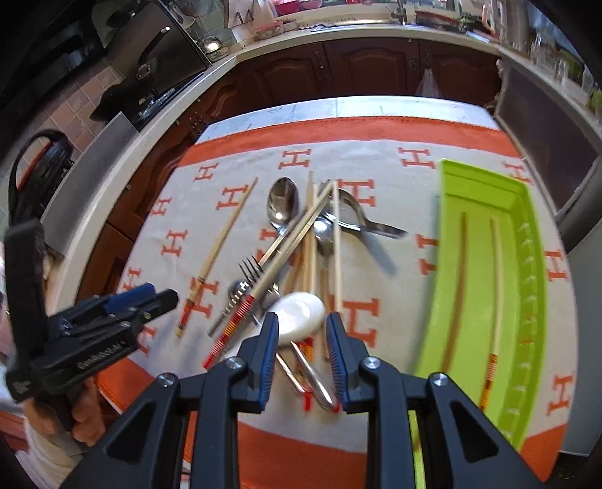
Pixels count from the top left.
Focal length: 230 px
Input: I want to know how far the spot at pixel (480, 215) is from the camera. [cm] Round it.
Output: 20 centimetres
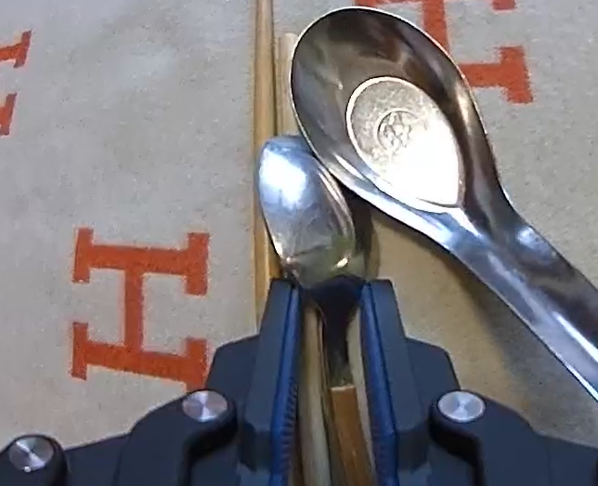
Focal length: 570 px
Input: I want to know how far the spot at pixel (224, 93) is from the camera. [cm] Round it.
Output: 16 centimetres
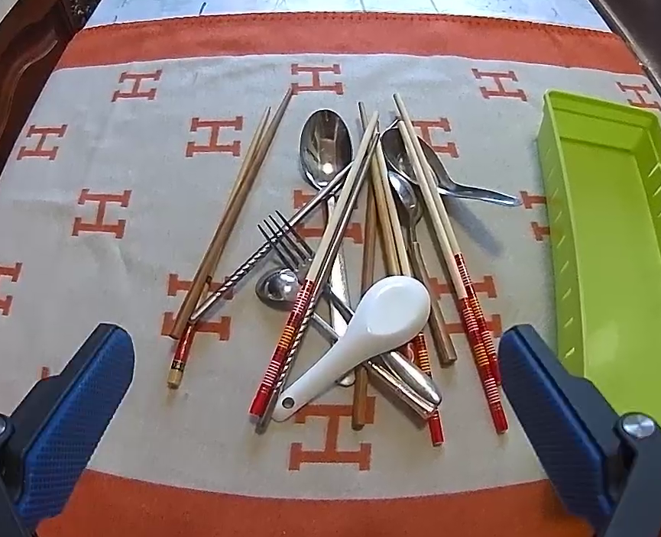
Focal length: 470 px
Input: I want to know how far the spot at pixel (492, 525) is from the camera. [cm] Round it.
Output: 24 centimetres
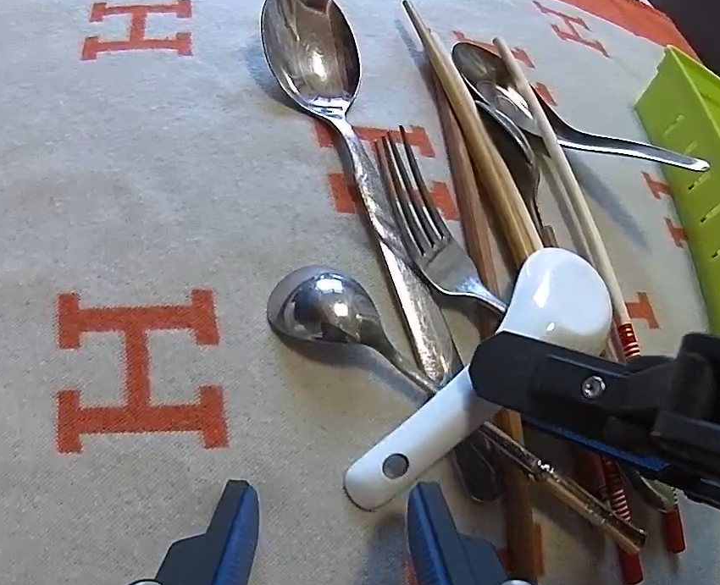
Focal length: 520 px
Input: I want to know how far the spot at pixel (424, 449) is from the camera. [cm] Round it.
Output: 13 centimetres
